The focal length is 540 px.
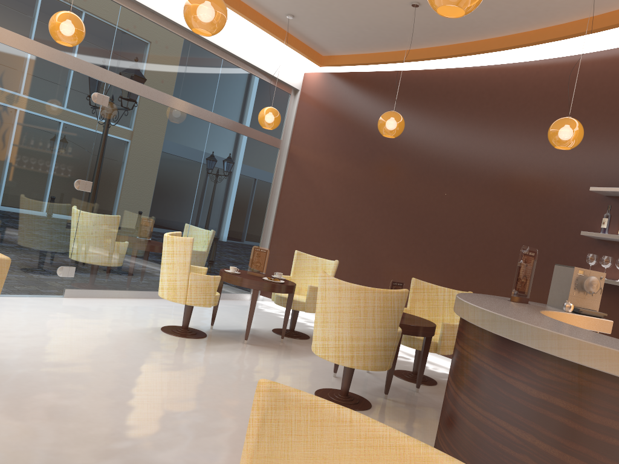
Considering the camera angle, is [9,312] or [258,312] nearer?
[9,312]

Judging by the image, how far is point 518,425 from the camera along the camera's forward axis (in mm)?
2452

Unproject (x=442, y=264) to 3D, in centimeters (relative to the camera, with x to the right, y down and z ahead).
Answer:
(170, 41, 686)

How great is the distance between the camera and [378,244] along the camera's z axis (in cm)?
755

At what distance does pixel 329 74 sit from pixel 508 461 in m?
6.95

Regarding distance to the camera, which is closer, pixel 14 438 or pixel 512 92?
pixel 14 438

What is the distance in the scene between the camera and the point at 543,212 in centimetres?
596

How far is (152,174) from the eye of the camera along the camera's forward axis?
22.4 feet

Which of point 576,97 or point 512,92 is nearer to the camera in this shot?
point 576,97

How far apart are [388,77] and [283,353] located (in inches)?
173

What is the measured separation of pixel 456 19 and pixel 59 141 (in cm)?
463

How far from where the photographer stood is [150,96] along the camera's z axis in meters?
6.59

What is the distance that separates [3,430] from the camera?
2757mm

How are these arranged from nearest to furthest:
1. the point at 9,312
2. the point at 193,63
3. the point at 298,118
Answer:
1. the point at 9,312
2. the point at 193,63
3. the point at 298,118

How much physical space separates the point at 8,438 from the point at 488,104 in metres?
6.09

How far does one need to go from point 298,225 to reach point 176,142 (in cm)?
238

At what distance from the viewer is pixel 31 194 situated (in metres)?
5.65

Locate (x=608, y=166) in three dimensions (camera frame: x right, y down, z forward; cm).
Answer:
(303, -66, 543)

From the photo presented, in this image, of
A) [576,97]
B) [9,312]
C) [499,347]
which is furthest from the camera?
[576,97]

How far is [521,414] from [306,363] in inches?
123

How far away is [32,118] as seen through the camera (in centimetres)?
553

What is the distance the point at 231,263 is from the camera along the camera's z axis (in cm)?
824

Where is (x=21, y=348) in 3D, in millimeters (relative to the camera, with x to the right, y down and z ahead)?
(-2196, 887, 4086)
